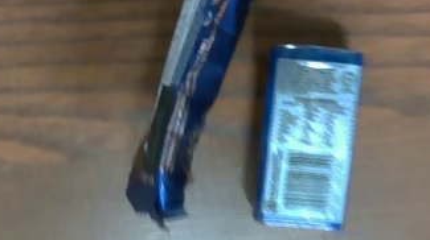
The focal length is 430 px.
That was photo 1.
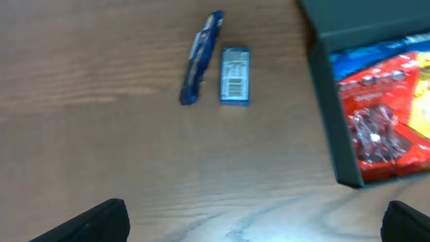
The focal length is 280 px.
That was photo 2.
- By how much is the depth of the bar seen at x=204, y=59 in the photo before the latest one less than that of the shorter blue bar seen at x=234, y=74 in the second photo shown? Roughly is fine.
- 21 centimetres
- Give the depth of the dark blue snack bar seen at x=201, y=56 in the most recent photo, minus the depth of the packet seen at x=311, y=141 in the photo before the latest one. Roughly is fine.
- 20 centimetres
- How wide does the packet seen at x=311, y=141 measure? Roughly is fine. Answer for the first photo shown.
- approximately 4 centimetres
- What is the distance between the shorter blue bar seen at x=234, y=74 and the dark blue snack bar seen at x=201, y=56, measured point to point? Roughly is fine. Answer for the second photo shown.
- approximately 5 centimetres
